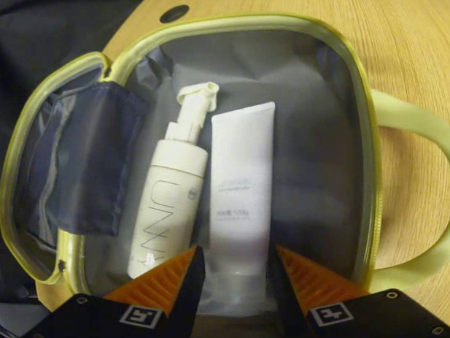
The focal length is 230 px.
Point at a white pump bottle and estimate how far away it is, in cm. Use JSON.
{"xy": [169, 195], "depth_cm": 15.8}
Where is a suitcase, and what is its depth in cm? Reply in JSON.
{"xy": [229, 31], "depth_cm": 17.4}
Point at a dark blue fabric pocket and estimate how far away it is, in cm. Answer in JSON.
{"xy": [83, 162], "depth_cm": 15.9}
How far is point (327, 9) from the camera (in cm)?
23.1
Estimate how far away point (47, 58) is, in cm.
28.1
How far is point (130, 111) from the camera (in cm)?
19.8
